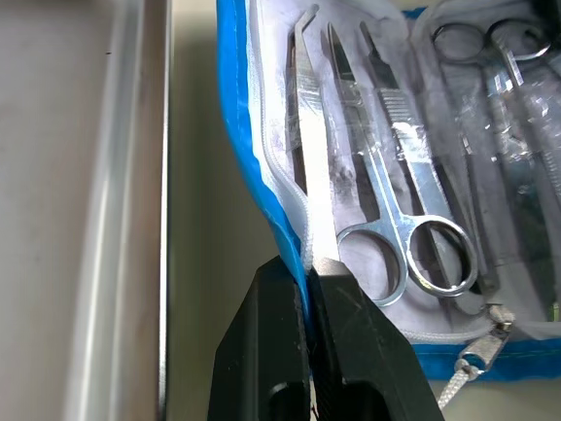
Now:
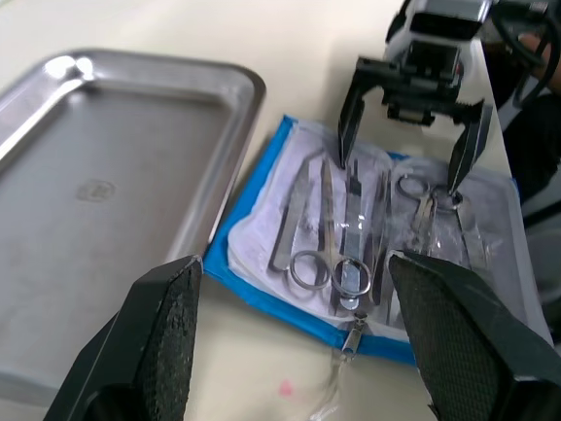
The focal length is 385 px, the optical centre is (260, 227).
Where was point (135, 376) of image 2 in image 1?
on the gripper
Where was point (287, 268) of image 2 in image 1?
hidden
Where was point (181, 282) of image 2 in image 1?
on the gripper
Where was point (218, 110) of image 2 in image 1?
[90, 9]
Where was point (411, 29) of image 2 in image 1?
out of view
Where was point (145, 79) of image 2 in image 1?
out of view
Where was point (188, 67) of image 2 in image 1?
out of view
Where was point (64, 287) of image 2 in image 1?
out of view
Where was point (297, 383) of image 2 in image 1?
out of view
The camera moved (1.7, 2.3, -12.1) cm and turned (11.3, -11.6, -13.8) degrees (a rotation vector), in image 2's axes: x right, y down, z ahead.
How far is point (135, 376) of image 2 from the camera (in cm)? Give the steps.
Match in image 1: it moves with the camera, so can't triangulate
Estimated depth ≈ 5.5 cm
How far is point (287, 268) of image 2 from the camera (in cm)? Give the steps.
Match in image 1: hidden, so can't triangulate
Estimated depth ≈ 21.6 cm
